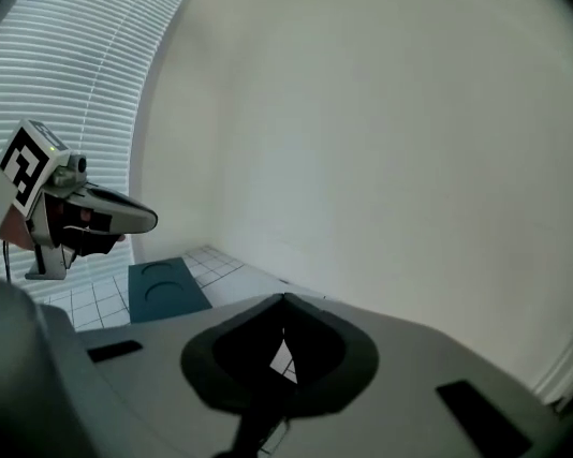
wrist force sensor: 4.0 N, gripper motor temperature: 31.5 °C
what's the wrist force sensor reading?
4.0 N
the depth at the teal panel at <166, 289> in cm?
28.8 cm.
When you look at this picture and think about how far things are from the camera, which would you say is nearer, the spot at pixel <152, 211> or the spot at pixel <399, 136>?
The spot at pixel <152, 211>.
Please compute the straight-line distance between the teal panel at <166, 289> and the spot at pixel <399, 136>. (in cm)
61.8 cm.
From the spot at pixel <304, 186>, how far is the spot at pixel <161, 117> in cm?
50.1 cm.
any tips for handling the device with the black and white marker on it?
hold it steady and keep the marker uncovered
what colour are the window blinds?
white
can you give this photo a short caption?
handheld gripper near window blinds
